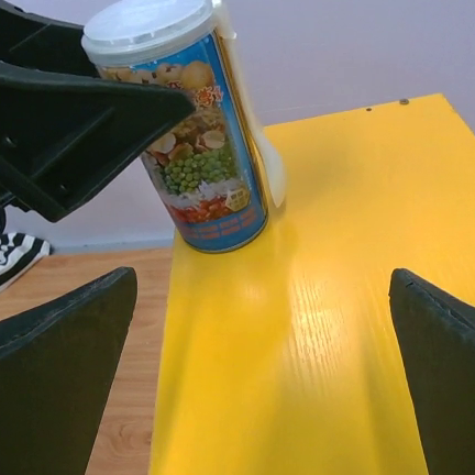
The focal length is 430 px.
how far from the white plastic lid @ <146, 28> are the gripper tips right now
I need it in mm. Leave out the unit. 124
